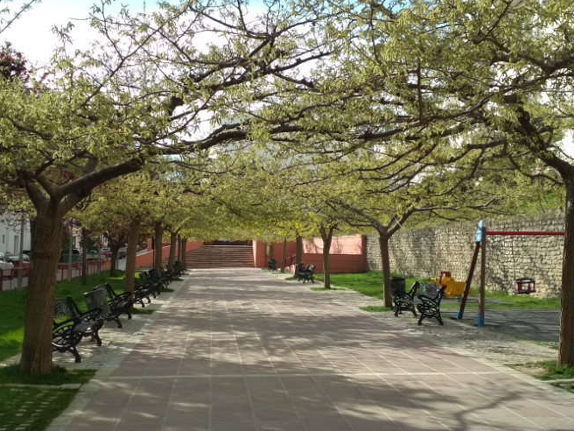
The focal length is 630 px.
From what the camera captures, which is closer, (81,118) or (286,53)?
(81,118)

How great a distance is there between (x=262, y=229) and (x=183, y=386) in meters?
17.1

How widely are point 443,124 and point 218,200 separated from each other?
757 cm

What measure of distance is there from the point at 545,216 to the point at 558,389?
1367cm

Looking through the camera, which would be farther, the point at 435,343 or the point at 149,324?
the point at 149,324

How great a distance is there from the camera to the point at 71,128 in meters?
6.47

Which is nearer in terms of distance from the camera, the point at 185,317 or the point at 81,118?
the point at 81,118

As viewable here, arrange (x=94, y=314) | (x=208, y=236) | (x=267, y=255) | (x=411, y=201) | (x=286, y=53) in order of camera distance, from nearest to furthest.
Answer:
(x=286, y=53) → (x=94, y=314) → (x=411, y=201) → (x=208, y=236) → (x=267, y=255)

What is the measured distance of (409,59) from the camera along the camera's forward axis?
594 centimetres

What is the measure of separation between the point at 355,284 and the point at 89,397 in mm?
23085

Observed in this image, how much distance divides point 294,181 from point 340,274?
2458cm

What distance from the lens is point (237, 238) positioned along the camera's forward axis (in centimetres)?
4393

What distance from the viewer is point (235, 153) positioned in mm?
11643

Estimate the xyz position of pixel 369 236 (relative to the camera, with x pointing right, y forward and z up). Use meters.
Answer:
(5.32, 40.57, -1.38)

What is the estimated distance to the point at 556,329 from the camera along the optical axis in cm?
1293

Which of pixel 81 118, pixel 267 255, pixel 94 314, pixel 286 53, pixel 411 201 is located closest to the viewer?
pixel 81 118

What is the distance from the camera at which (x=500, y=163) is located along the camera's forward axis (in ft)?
38.6

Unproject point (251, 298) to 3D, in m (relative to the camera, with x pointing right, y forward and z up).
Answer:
(-1.19, 21.09, -2.78)

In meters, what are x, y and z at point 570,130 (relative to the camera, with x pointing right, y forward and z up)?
(5.12, 11.45, 1.53)

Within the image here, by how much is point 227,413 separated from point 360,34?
4.03 m

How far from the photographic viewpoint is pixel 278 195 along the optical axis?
53.3 feet

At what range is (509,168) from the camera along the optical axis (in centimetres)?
1096

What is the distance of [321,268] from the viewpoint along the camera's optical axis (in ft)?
139
